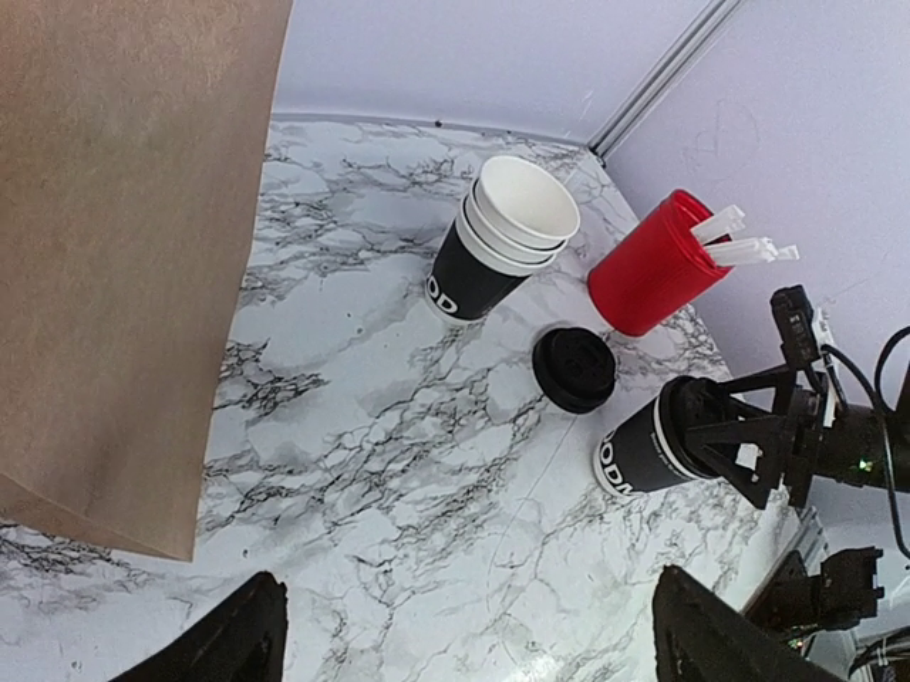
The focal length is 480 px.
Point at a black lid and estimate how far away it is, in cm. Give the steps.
Position in the image: (573, 361)
Endpoints: (574, 328), (574, 412)
Apparent span = 412 - 328 = 84 px
Real span ≈ 8.4 cm
Depth = focal length × real span / apparent span = 480 × 8.4 / 84 = 48.0 cm
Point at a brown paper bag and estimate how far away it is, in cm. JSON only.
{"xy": [137, 103], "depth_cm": 8.2}
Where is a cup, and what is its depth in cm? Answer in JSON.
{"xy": [522, 199], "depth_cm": 34.6}
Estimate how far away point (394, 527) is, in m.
0.328
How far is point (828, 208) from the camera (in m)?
0.522
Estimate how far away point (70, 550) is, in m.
0.216
